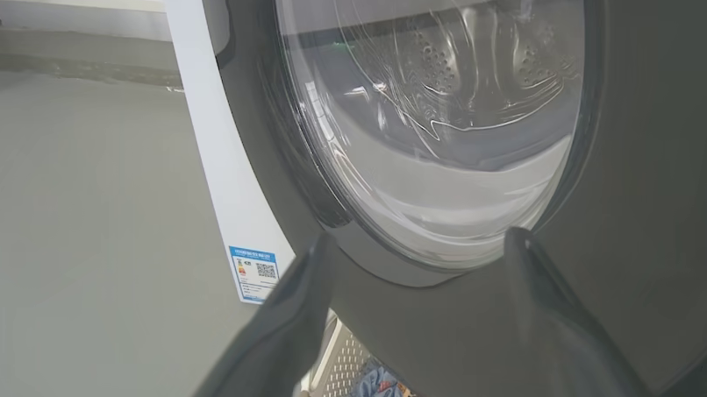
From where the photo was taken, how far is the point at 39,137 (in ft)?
3.701

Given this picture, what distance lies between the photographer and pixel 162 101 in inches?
49.24

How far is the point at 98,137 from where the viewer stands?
1.104 m

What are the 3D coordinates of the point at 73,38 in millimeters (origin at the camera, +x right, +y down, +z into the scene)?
(-851, -493, 1424)

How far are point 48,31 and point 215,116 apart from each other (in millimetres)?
1322

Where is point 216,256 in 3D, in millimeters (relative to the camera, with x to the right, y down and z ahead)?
(-224, 95, 777)

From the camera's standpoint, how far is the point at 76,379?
618 millimetres

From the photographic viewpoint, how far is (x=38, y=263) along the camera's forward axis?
2.591 feet

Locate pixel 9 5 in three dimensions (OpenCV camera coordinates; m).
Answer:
(-1.054, -0.596, 1.434)

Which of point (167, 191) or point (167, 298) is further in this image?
point (167, 191)

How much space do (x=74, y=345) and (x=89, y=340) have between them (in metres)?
0.019

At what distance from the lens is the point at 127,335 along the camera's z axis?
0.666m

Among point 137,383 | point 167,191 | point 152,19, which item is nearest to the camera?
point 137,383

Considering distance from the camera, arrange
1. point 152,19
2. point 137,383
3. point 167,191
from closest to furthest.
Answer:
point 137,383 < point 167,191 < point 152,19

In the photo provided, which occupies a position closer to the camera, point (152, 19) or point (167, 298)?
point (167, 298)

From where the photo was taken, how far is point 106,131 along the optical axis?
1.123m

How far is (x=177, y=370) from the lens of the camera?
61.8cm

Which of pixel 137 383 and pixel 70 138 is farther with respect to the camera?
pixel 70 138

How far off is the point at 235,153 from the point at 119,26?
3.694 ft

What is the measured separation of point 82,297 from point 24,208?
30.5cm

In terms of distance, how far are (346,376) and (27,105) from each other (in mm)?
1222

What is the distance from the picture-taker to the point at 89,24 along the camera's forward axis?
1.398 m

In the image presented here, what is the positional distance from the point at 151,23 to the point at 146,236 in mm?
801
